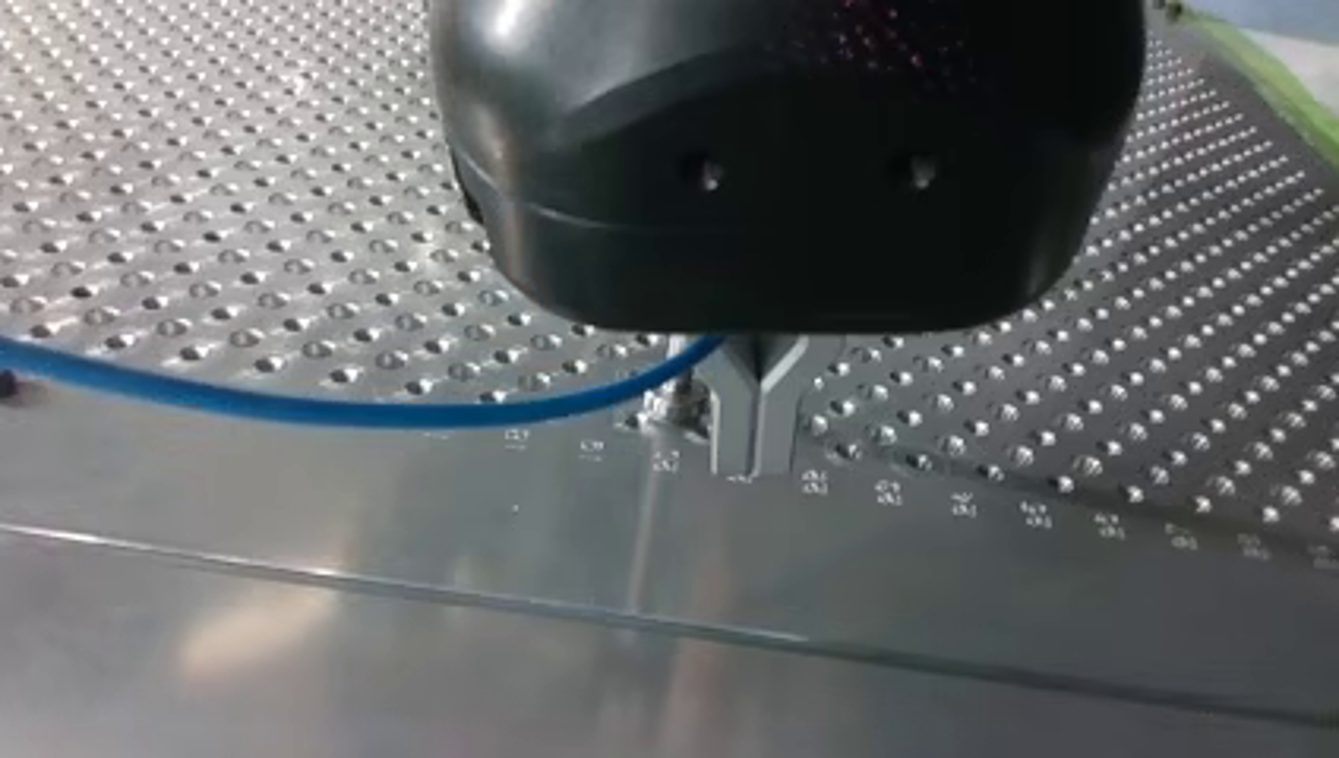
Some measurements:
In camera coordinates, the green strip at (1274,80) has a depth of 63 cm.
